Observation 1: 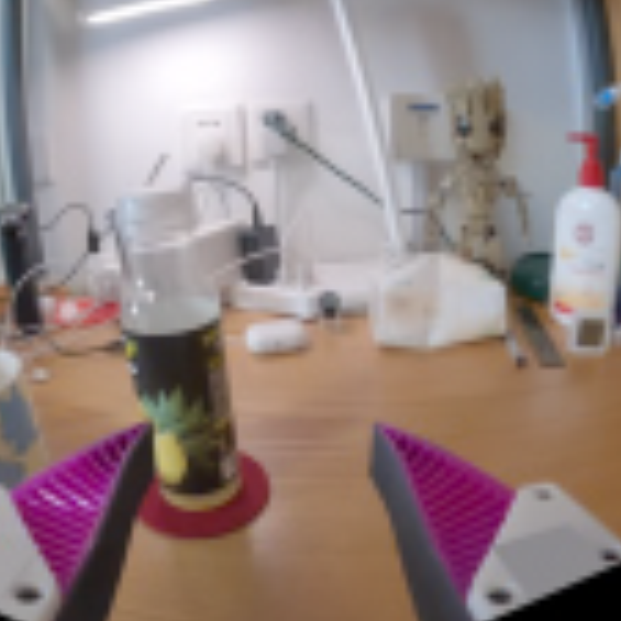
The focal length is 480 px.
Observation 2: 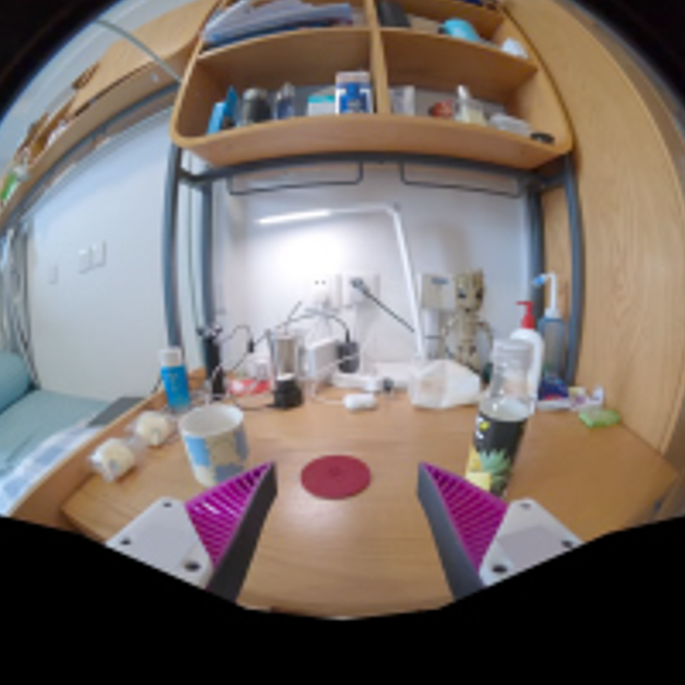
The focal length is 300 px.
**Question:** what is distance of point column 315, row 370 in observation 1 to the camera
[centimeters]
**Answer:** roughly 43.7 centimetres

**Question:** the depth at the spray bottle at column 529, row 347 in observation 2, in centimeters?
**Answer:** roughly 22.8 centimetres

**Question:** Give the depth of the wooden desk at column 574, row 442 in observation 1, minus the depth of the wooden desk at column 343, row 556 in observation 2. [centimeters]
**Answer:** 7.2 centimetres

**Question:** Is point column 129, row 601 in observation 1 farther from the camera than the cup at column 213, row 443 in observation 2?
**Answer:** nope

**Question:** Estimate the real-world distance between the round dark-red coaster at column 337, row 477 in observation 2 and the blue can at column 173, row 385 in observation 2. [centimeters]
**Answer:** roughly 34.9 centimetres

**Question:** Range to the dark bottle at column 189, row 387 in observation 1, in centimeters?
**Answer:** roughly 22.6 centimetres

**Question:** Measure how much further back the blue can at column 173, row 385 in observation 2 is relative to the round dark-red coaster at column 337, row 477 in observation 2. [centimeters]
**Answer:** roughly 13.9 centimetres

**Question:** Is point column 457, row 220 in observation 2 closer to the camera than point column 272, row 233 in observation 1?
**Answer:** nope

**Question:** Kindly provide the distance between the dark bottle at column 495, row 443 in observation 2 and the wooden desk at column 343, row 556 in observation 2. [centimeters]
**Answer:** roughly 17.5 centimetres

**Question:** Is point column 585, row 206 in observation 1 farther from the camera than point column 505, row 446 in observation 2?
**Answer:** yep

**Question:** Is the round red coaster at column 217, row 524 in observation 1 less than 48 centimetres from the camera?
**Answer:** yep

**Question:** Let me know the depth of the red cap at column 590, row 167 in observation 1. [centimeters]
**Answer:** roughly 40.9 centimetres

